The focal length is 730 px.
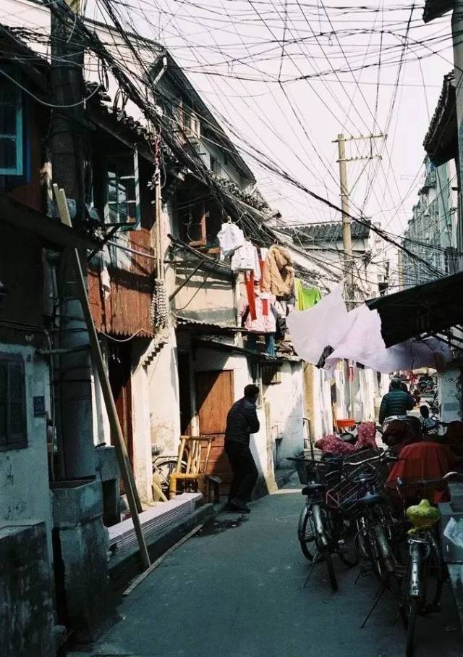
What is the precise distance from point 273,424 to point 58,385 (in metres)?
15.2

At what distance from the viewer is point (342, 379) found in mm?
35438

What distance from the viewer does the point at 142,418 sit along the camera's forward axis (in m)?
13.3

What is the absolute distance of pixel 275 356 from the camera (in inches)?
778

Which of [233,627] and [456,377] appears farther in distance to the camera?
[456,377]

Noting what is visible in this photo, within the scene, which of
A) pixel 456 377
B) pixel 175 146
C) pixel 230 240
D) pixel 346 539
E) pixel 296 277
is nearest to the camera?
pixel 346 539

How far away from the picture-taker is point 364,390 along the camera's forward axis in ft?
137

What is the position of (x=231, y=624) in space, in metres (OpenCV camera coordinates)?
(0.00, 2.72, 6.76)

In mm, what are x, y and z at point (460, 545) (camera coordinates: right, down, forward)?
(1619, 1534, 5176)

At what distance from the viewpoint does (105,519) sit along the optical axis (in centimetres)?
938

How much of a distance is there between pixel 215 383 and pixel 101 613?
9298mm

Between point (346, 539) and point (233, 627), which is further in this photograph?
point (346, 539)

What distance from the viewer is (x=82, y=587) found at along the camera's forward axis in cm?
647

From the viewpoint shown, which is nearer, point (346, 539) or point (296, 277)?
point (346, 539)

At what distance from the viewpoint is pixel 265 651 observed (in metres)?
6.05

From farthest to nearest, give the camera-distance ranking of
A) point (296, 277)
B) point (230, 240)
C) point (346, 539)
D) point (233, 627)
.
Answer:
point (296, 277), point (230, 240), point (346, 539), point (233, 627)

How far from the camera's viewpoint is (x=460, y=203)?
12625 millimetres

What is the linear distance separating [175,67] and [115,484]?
500 cm

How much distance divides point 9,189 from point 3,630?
14.5ft

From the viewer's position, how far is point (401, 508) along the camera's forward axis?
7738mm

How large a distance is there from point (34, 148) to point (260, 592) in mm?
5818

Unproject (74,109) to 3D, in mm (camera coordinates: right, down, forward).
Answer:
(-1574, -2193, 7324)

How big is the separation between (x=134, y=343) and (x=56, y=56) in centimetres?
698
